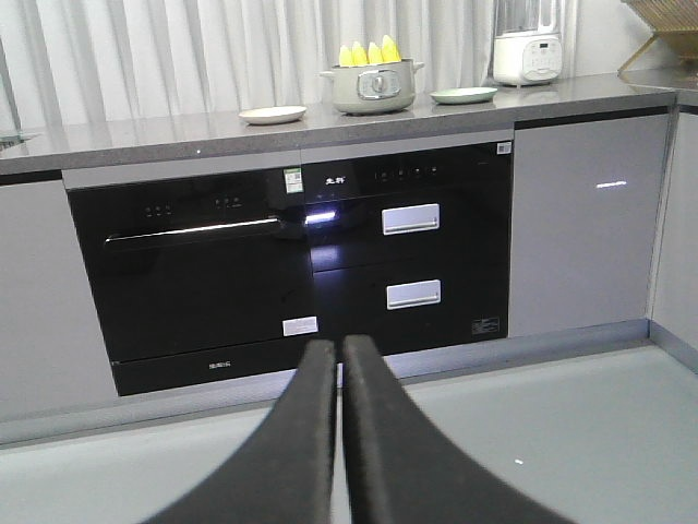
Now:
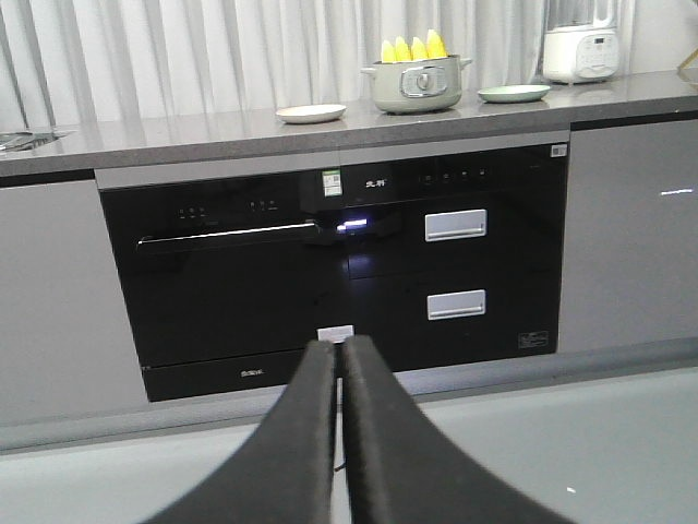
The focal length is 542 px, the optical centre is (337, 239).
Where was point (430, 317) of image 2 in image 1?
[389, 306]
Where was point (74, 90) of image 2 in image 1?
[39, 94]
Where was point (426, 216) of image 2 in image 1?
[384, 211]
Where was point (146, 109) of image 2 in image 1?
[112, 112]
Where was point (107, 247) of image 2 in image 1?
[75, 245]
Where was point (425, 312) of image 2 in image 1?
[385, 302]
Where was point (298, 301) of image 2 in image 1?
[263, 295]
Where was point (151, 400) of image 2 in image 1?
[119, 394]
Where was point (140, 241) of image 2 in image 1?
[107, 239]
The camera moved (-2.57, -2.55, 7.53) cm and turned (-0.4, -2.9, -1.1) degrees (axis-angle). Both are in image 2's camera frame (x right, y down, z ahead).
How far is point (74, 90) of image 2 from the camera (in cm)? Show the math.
In image 1: (39, 94)
Lens distortion: small
With the camera's turn undone = (39, 94) rotated by (0.4, 2.9, 1.1) degrees = (76, 88)
Shift in x = 76 - 74 = 2 px, too small to triangulate
Depth ≈ 185.1 cm
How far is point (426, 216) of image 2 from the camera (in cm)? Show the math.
In image 1: (384, 211)
Lens distortion: small
With the camera's turn undone = (384, 211) rotated by (0.4, 2.9, 1.1) degrees = (412, 208)
Shift in x = 412 - 426 = -14 px
Pixels from centre = 412 - 337 = 75 px
Depth = (focal length × move right - pixels from centre × move ahead) / shift = (542 × (-2.57) - 75 × 7.53) / (-14) = (-1392.94 - 564.75) / (-14) = -1957.69 / (-14) = 139.8 cm
